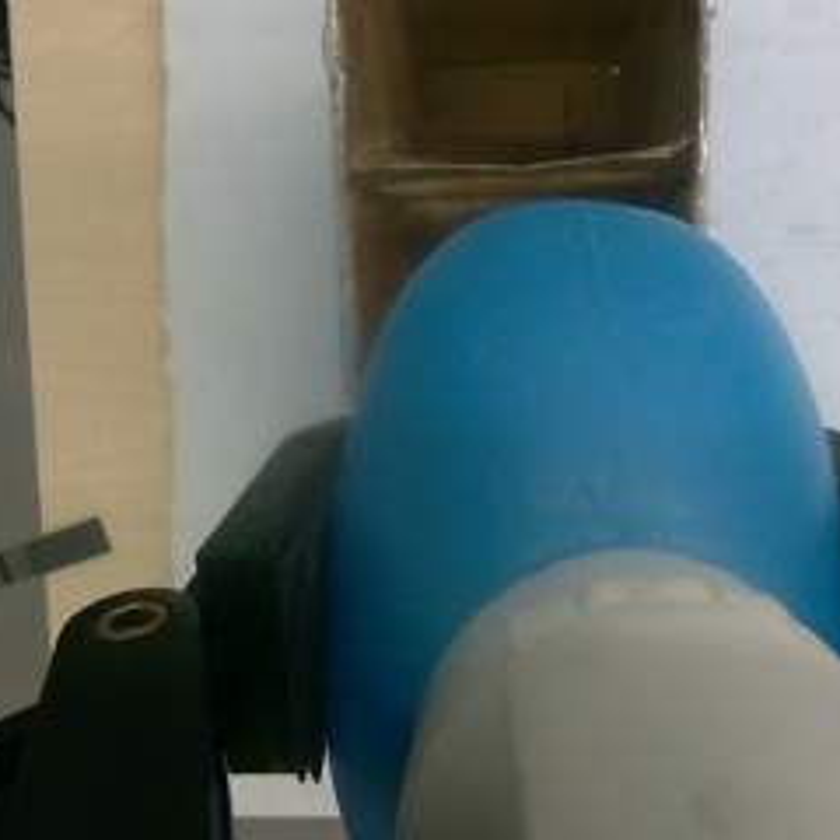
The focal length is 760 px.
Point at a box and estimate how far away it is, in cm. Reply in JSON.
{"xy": [512, 99], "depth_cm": 36.7}
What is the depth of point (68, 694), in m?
0.058
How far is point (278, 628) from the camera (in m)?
0.072
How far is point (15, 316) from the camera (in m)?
0.982
